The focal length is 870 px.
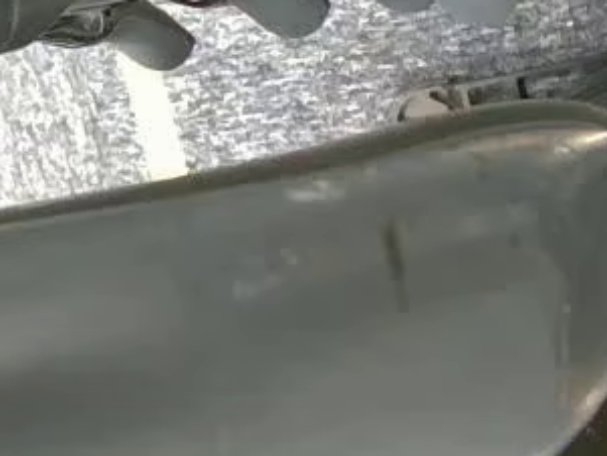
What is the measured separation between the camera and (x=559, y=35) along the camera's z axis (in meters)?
0.59

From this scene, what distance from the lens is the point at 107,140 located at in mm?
782

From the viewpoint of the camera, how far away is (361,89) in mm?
669

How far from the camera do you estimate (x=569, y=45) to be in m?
0.59

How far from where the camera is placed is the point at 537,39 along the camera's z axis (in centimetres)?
59.6
